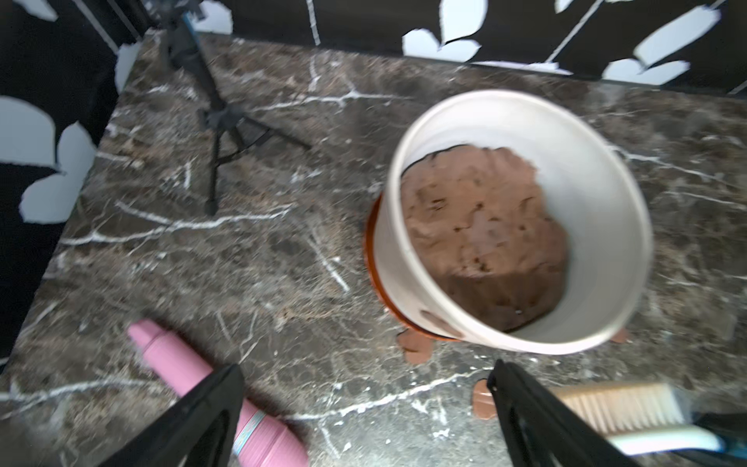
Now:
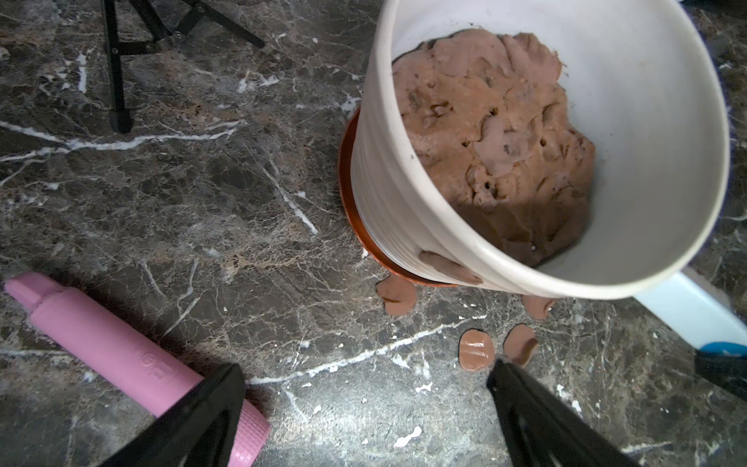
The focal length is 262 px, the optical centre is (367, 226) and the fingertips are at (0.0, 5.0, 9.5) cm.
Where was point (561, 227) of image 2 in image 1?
[541, 295]
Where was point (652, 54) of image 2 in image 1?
[593, 170]
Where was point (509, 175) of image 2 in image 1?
[493, 253]
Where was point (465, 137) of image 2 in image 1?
[457, 225]
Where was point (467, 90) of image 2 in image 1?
[459, 190]
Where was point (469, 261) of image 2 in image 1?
[453, 320]
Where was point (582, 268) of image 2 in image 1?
[553, 329]
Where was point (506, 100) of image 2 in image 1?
[490, 196]
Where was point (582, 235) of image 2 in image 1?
[558, 302]
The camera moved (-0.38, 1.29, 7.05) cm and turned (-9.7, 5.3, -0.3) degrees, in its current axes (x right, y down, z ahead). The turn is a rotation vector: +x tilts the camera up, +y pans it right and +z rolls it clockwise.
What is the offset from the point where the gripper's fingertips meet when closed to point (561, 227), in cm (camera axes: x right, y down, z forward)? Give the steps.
In image 1: (541, 295)
Lens distortion: small
Without the rotation = (541, 295) rotated by (9.7, -5.3, 0.3) degrees = (504, 248)
Shift in x = 504 - 561 = -57 px
Pixels from centre = 504 - 367 = 137 px
Depth = (focal length * move right - pixels from centre * move ahead) / shift = (262 * (-0.38) - 137 * 7.05) / (-57) = (-99.56 - 965.85) / (-57) = -1065.41 / (-57) = 18.7 cm
Right of the camera = (x - centre x) * depth / focal length = (561 - 367) * 18.7 / 262 = 13.8 cm
Down from the camera = (y - centre y) * depth / focal length = (227 - 226) * 18.7 / 262 = 0.1 cm
Offset = (right, down, depth) - fingertips = (13.8, 0.1, 18.7) - (0.0, 5.0, 9.5) = (13.8, -4.9, 9.2) cm
Between the fingers? no
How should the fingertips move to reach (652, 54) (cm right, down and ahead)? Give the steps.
In image 1: (593, 170)
Lens distortion: small
Without the rotation = (593, 170) rotated by (9.7, -5.3, 0.3) degrees = (564, 129)
Shift in x = 564 - 652 = -88 px
Pixels from centre = 564 - 367 = 197 px
Depth = (focal length * move right - pixels from centre * move ahead) / shift = (262 * (-0.38) - 197 * 7.05) / (-88) = (-99.56 - 1388.85) / (-88) = -1488.41 / (-88) = 16.9 cm
Right of the camera: about 18.5 cm
Down from the camera: about -10.4 cm
Offset = (right, down, depth) - fingertips = (18.5, -10.4, 16.9) - (0.0, 5.0, 9.5) = (18.5, -15.4, 7.4) cm
Between the fingers? no
